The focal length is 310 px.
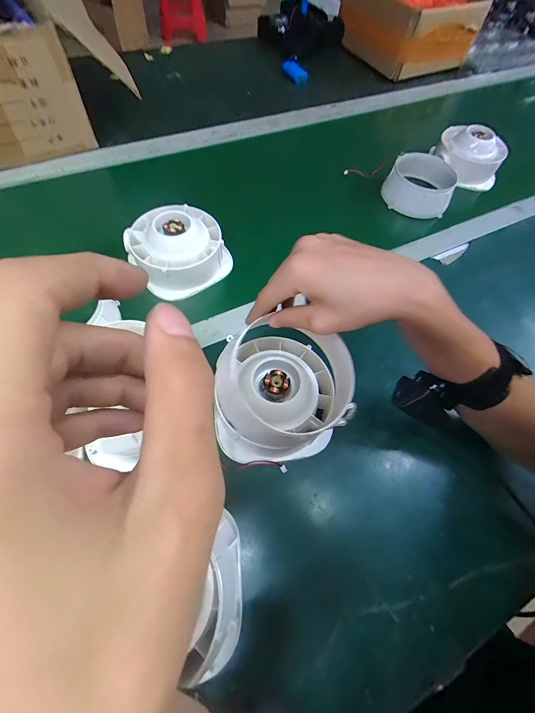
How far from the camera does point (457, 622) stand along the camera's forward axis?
29.1 cm

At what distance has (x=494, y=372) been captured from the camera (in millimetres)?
265

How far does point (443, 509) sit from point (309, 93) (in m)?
1.261

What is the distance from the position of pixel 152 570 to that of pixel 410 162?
2.541 feet

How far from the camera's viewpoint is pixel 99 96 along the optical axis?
0.604m

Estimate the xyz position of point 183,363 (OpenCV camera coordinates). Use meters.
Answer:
(-0.024, 0.002, 0.090)

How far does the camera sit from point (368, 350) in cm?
41.6

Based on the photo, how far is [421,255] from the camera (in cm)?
52.4

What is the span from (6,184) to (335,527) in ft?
2.388

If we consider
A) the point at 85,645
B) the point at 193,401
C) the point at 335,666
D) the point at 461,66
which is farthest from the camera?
the point at 461,66

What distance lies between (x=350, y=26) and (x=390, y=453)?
1057 mm

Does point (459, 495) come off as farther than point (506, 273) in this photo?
No

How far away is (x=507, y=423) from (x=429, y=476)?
0.340 feet

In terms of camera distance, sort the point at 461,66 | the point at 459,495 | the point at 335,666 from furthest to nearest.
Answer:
the point at 461,66 → the point at 459,495 → the point at 335,666

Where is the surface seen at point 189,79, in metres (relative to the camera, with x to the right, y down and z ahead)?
(-0.205, -0.730, 0.823)

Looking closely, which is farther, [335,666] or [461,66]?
[461,66]

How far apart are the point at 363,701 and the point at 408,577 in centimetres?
10.2

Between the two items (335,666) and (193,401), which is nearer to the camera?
(193,401)

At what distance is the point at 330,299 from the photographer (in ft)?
0.766

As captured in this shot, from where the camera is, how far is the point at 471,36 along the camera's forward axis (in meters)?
0.800

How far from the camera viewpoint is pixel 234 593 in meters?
0.284

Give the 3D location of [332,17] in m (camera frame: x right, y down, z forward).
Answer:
(0.175, -0.913, 0.839)

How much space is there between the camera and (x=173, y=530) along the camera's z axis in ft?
0.244
